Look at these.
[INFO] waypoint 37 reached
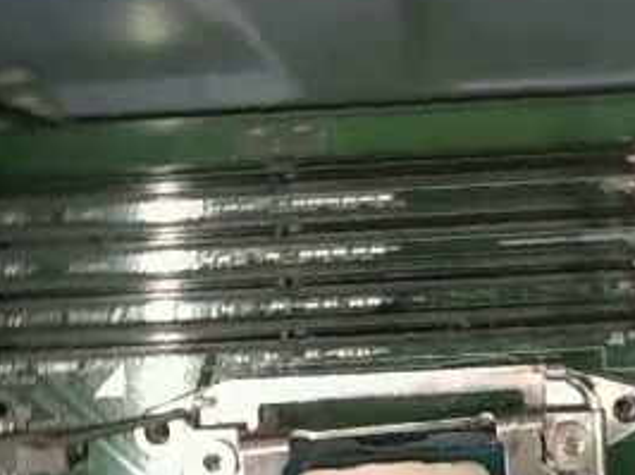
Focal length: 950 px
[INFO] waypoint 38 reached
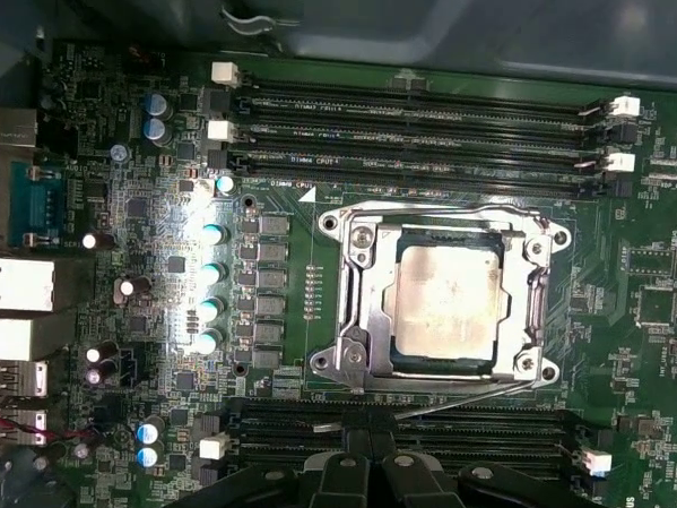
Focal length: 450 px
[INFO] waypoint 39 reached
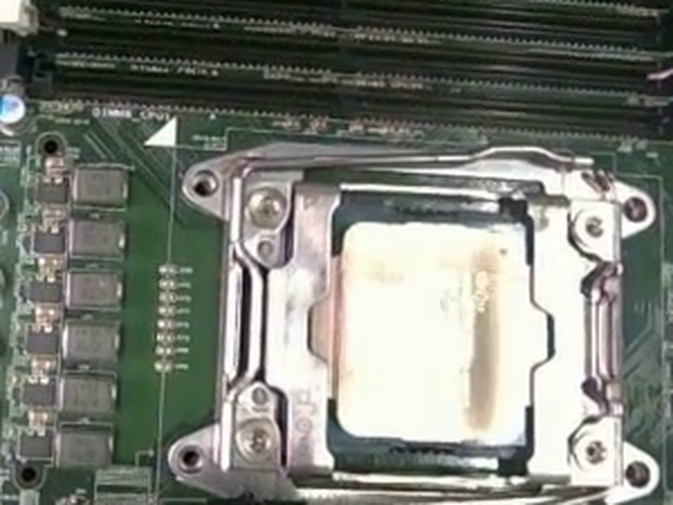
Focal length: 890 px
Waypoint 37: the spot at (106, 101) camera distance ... 7.6 in
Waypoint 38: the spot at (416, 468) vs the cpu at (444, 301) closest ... the spot at (416, 468)
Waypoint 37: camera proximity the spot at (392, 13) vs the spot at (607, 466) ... the spot at (392, 13)
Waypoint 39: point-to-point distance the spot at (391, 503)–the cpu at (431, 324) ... 1.5 in
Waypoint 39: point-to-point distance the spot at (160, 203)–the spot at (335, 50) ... 2.0 in
